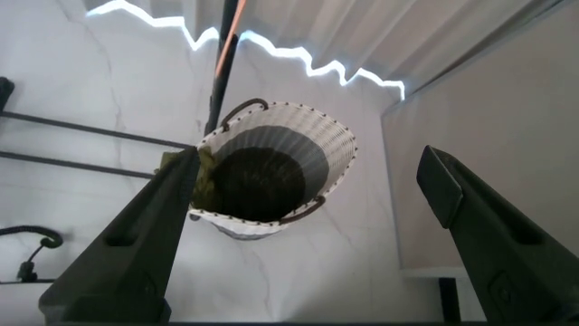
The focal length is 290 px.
How distant is the spot at (454, 78) from the spot at (105, 169) (centimeters)?
144.6 cm.
The spot at (454, 78) closer than the spot at (562, 14)?
No.
Tell me how far into the scene the spot at (224, 148) sits, measured from the camera. Use centimeters.
90.7 cm.
Please tell me whether the spot at (179, 42) or the spot at (61, 172) is farther from the camera.
The spot at (179, 42).
Let me check the distance from the spot at (317, 302) to the spot at (61, 172). Use centimeters.
106.3 cm.
